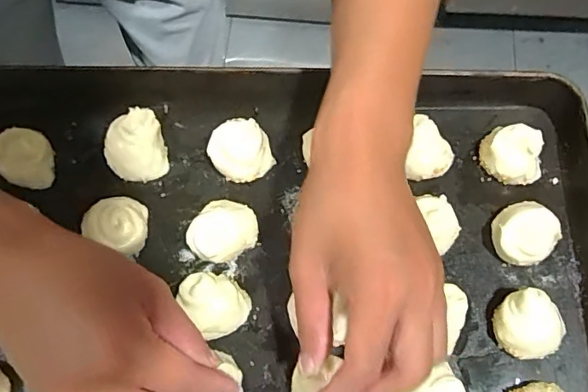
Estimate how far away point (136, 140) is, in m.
0.345
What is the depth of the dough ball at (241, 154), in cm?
35.9
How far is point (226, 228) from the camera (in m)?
0.330
